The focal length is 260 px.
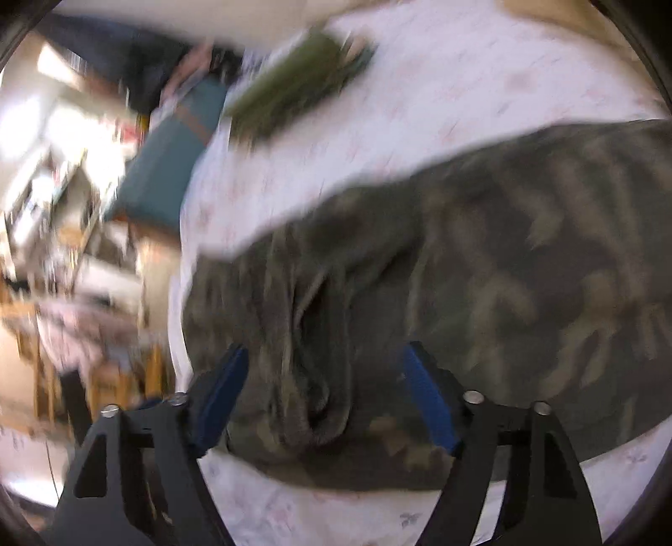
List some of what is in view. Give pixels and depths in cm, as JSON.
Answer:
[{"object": "camo pants", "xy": [525, 269], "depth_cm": 13.5}]

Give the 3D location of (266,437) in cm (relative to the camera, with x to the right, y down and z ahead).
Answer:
(-5.7, 14.5, 20.2)

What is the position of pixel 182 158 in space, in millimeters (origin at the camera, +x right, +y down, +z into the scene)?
(-406, -340, 584)

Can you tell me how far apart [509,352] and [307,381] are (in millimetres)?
155

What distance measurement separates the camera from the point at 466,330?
14.9cm

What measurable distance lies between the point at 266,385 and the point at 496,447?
0.214 meters

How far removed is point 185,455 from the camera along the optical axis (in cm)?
4.8

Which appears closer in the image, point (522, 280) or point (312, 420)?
point (522, 280)

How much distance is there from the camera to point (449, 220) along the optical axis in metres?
0.177

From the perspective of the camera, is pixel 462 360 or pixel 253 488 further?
pixel 253 488

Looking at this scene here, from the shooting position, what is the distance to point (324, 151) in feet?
1.020

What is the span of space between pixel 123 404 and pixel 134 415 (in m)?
1.774

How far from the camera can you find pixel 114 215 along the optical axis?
0.398 m

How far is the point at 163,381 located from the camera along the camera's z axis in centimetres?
122.5

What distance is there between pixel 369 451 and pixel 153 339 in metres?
1.750

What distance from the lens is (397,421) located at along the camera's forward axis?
0.511 ft

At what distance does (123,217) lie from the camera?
1.349 feet

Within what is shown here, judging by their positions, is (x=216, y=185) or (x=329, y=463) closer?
(x=329, y=463)
